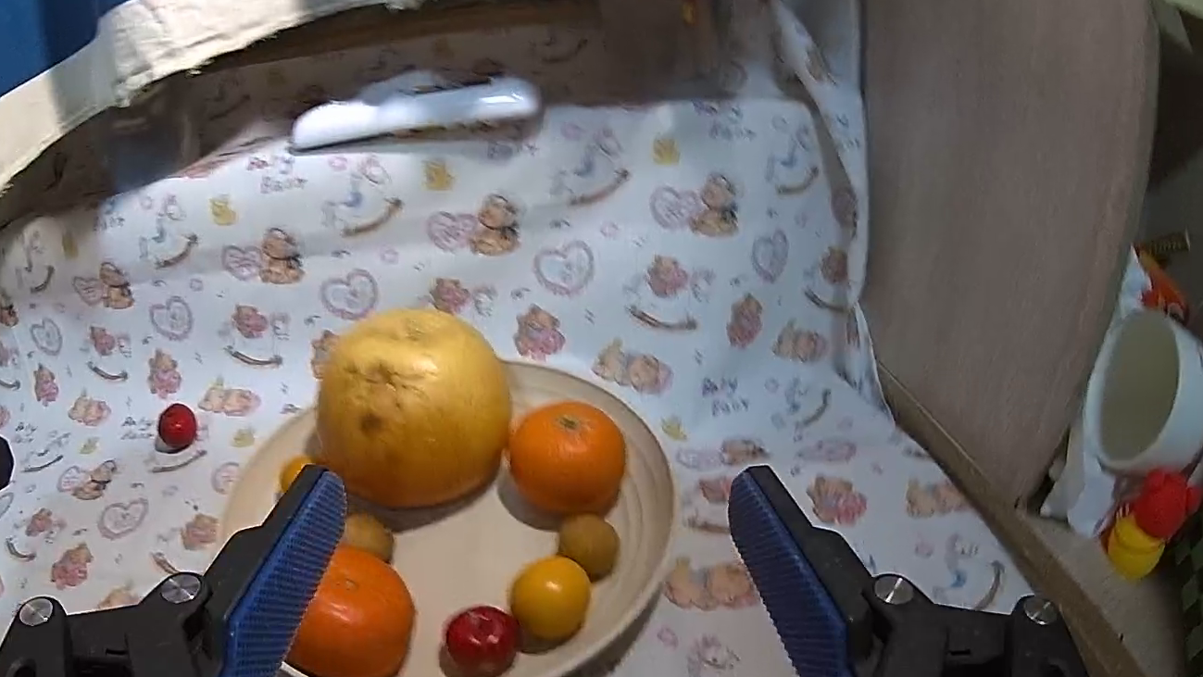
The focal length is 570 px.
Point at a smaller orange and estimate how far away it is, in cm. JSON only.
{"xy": [566, 451], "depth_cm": 21.8}
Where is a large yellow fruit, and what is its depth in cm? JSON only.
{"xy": [411, 401], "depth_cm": 20.7}
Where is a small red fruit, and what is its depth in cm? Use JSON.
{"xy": [483, 634], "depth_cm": 16.2}
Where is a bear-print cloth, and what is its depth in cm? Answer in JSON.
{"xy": [669, 250], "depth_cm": 32.5}
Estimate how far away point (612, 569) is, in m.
0.202
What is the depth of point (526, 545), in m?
0.218
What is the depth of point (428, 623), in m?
0.186
